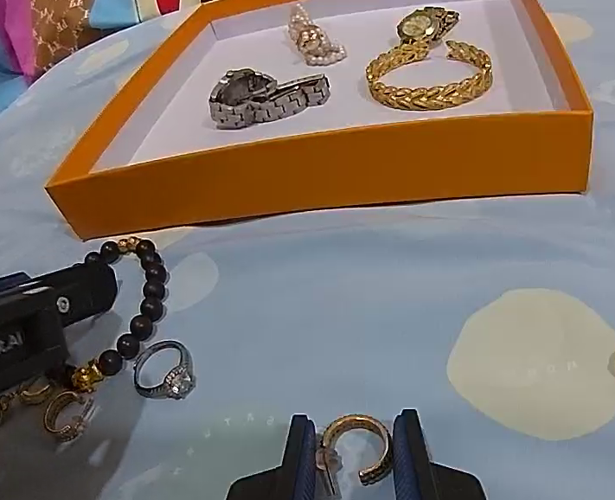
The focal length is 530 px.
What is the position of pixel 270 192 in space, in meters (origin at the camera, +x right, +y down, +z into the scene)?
(-0.013, -0.020, 0.188)

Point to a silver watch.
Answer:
(265, 101)

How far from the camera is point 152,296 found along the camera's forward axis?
0.182 metres

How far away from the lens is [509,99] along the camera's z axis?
213mm

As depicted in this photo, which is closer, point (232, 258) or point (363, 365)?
point (363, 365)

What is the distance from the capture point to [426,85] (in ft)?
0.785

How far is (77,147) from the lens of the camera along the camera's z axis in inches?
8.87

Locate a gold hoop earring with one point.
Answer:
(356, 451)

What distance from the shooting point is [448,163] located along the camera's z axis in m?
0.166

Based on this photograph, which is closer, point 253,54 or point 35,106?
point 253,54

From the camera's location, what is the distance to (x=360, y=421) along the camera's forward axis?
0.129m

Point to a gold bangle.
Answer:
[430,80]

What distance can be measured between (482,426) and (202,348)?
8.7cm

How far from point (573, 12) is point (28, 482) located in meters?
0.349

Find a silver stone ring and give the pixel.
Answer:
[166,378]

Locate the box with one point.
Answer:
[317, 179]

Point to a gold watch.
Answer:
(426, 25)

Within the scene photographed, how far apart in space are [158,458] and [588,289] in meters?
0.131

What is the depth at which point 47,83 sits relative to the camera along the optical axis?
0.437m

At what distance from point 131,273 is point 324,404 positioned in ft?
0.333

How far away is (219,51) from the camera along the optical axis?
34.1 cm

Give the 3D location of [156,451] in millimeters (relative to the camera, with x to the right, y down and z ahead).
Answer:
(-44, 56, 141)

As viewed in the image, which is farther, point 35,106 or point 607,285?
point 35,106
